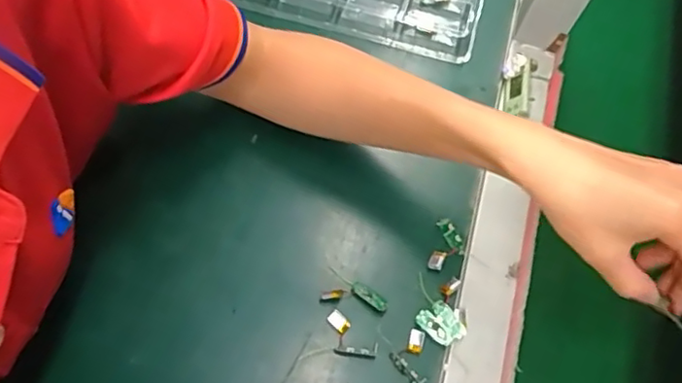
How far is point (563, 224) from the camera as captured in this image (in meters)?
0.339

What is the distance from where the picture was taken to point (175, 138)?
465 mm

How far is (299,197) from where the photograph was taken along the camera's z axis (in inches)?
18.06

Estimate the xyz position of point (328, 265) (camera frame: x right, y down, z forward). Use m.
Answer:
(-0.009, 0.054, 0.435)

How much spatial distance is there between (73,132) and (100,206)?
0.329 ft

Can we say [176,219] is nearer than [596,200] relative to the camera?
No

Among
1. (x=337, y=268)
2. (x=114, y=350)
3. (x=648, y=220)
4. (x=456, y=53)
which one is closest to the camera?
(x=648, y=220)

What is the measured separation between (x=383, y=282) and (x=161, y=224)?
0.169 m

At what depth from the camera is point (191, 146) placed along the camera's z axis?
46.6 cm

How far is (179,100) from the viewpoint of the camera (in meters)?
0.475

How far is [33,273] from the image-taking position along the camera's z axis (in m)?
0.332

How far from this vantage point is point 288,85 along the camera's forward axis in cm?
40.0

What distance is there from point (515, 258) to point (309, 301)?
15.9 cm

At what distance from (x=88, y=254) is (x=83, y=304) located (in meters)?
0.037

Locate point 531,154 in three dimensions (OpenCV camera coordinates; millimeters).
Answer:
(107, -21, 334)

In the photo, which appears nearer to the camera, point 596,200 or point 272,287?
point 596,200

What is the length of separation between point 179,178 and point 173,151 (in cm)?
2.3

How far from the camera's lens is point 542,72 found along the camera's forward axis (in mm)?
513

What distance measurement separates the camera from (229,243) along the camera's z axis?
44.0 cm

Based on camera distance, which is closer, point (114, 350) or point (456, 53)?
point (114, 350)

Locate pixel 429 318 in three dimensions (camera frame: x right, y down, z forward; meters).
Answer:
(0.062, 0.089, 0.415)

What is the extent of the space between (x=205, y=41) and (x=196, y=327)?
191mm

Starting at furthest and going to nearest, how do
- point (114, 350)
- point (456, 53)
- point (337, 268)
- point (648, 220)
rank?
point (456, 53) > point (337, 268) > point (114, 350) > point (648, 220)
